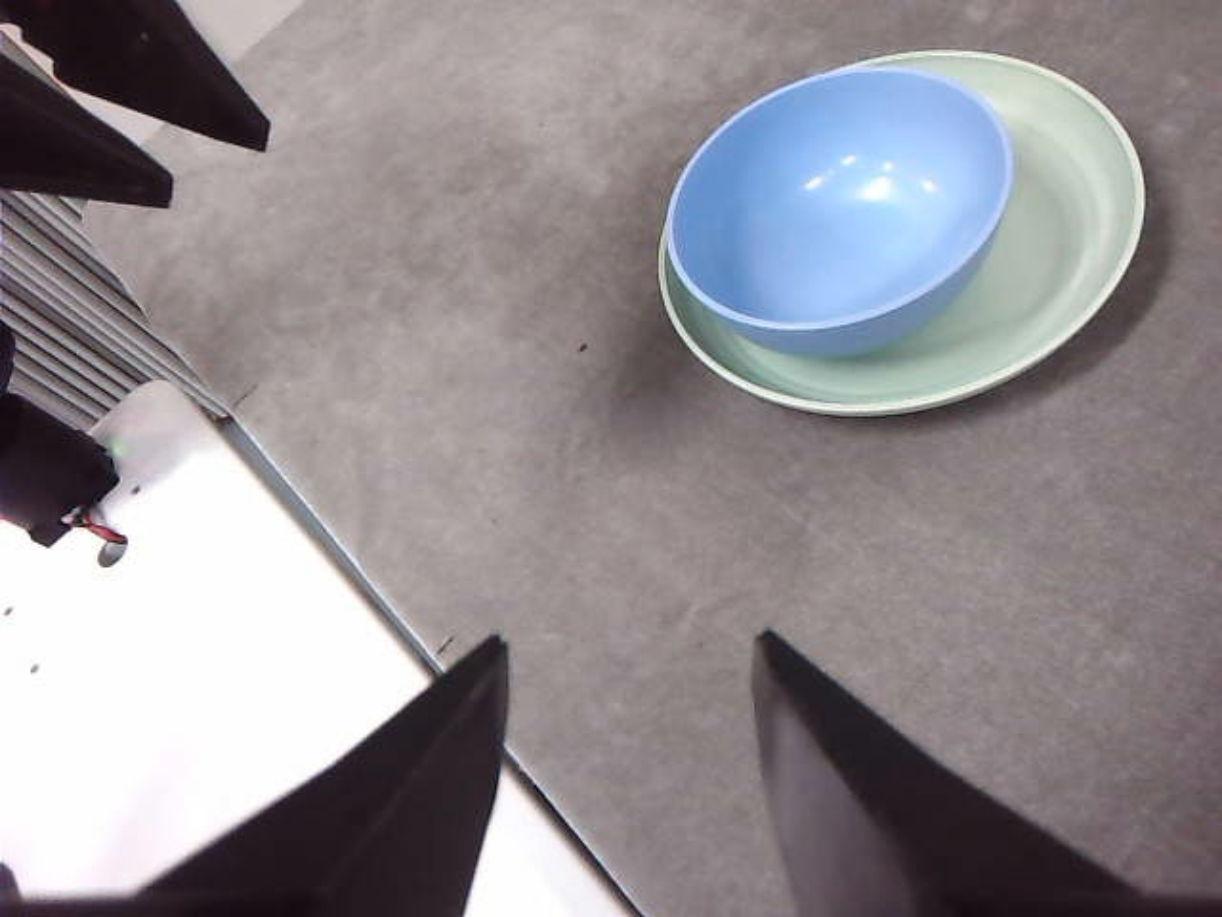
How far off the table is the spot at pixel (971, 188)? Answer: Its height is 0.035 m.
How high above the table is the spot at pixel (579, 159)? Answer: It's 0.000 m up.
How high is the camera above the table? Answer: The camera is at 0.317 m.
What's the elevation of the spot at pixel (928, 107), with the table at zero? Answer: Its height is 0.048 m.
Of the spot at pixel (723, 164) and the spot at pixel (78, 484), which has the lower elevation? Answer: It's the spot at pixel (78, 484).
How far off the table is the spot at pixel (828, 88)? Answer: Its height is 0.054 m.
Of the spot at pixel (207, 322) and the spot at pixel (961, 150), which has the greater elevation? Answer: It's the spot at pixel (961, 150).
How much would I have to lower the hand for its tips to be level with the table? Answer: The drop is 0.202 m.
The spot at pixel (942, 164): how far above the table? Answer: Its height is 0.030 m.
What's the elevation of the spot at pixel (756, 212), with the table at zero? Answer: It's 0.019 m up.
